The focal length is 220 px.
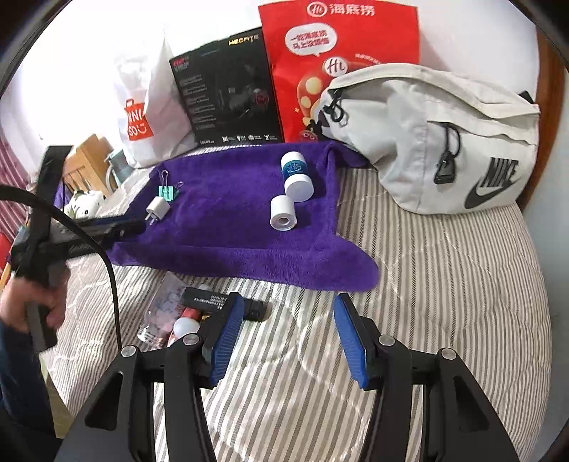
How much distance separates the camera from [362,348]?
0.241ft

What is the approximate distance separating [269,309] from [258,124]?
336 mm

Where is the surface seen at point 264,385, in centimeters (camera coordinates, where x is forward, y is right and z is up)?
(15.9, -2.2, -12.4)

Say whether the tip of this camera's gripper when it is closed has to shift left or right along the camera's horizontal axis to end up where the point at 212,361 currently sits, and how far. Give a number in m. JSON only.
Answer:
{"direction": "left", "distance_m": 0.029}

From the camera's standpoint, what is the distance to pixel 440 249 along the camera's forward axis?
213mm

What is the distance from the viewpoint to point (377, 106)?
0.202 meters

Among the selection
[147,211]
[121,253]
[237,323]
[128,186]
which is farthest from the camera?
[128,186]

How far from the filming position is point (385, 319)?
0.179 m

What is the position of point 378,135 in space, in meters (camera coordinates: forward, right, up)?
(0.214, 0.102, 0.122)

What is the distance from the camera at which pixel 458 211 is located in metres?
0.218

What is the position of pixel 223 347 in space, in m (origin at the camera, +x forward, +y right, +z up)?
(0.077, -0.026, -0.042)

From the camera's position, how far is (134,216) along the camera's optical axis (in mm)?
300

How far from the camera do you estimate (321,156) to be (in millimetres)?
304

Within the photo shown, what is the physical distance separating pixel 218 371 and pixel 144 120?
0.483 meters

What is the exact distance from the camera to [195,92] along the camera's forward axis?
0.333 m

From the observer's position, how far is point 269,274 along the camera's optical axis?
21.2 cm

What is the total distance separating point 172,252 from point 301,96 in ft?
0.953

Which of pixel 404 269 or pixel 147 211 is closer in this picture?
pixel 404 269

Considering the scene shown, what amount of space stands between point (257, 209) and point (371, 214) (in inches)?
5.78

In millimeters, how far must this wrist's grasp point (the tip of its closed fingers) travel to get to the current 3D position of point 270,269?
81

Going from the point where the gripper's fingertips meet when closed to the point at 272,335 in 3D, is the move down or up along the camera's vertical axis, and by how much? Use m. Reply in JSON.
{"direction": "down", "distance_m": 0.049}

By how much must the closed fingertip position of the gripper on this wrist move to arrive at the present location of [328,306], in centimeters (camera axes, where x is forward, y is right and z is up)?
(6.7, 3.6, -2.4)

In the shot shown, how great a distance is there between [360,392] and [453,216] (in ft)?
0.819

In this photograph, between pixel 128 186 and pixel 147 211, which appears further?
pixel 128 186

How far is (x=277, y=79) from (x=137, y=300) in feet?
1.263

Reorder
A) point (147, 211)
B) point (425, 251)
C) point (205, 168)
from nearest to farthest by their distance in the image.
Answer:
point (425, 251), point (147, 211), point (205, 168)
